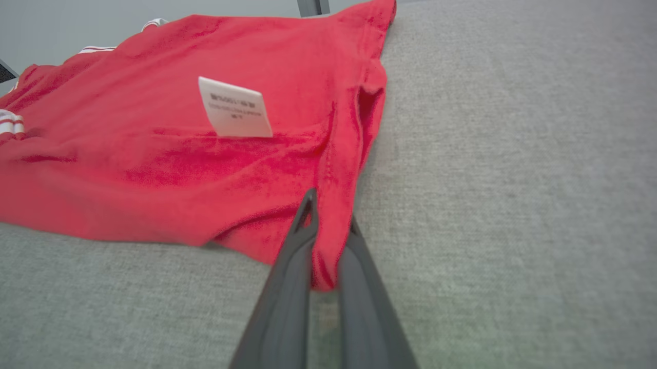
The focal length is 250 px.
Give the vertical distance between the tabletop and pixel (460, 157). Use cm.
~0.0 centimeters
